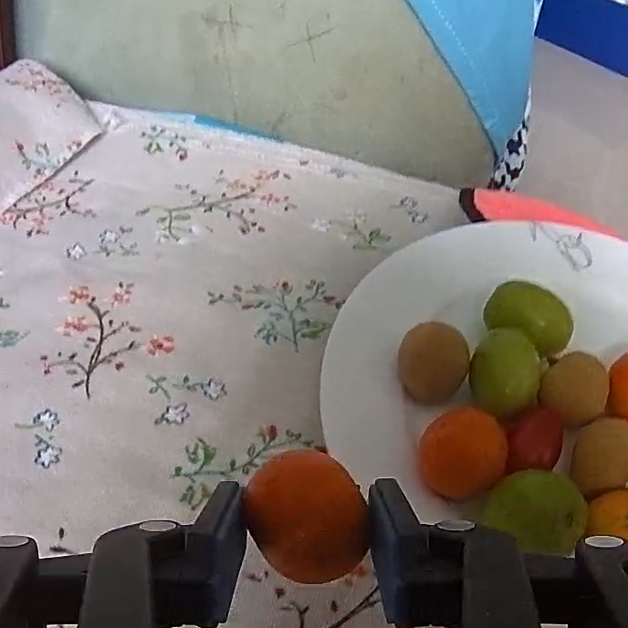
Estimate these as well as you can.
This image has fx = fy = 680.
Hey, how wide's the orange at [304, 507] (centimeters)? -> 2.5 centimeters
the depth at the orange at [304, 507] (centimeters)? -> 13.9 centimeters
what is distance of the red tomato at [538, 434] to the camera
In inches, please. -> 8.9 inches
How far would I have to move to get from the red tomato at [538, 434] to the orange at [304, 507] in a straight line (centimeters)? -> 11.9 centimeters
